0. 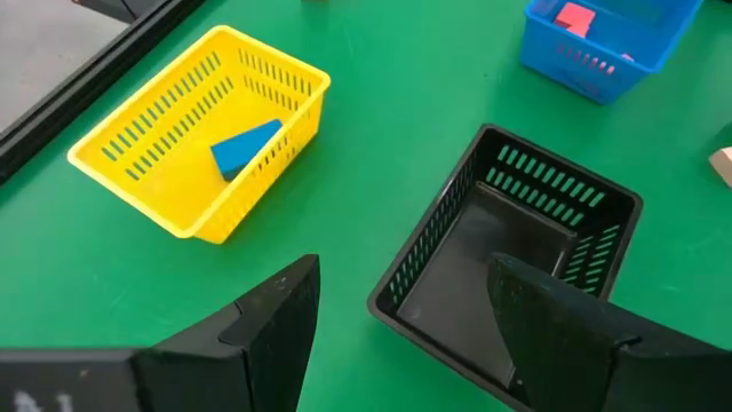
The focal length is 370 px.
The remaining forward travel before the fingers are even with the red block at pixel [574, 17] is 12 in.
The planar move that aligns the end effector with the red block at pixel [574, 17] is 7 in right and 4 in up.
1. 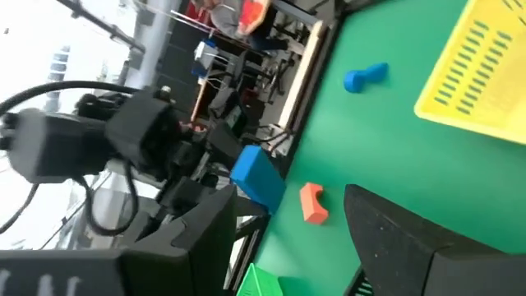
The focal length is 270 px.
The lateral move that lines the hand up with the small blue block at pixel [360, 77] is 6 in right.
